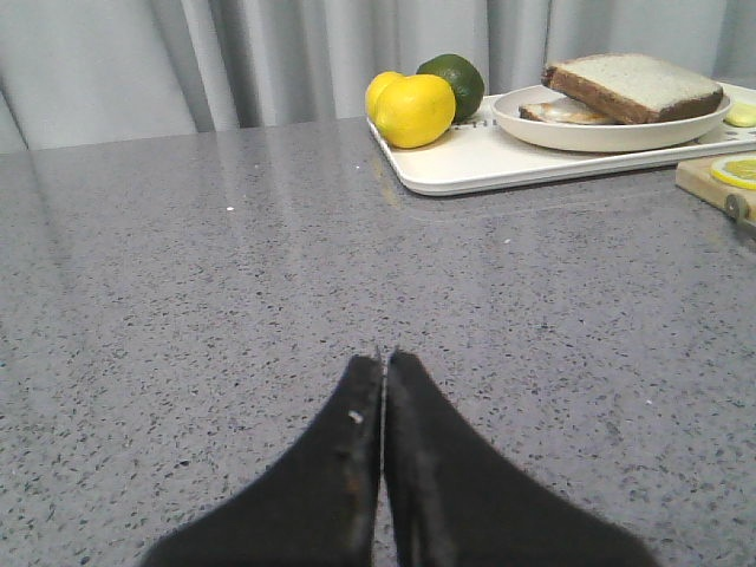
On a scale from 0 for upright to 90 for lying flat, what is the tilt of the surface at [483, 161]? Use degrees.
89°
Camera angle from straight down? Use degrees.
61°
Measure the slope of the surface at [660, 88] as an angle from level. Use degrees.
17°
